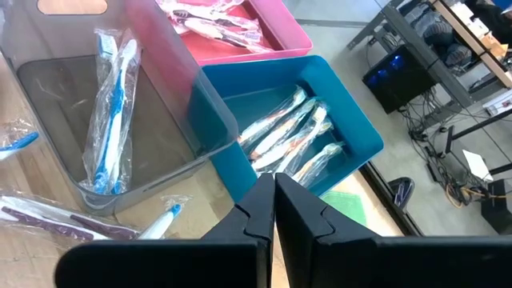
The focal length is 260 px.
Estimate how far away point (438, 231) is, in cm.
201.3
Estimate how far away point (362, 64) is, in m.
2.81
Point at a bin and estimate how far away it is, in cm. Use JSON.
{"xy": [184, 123], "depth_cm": 31.0}
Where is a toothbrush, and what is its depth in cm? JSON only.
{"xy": [107, 170], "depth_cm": 21.2}
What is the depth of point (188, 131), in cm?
30.8
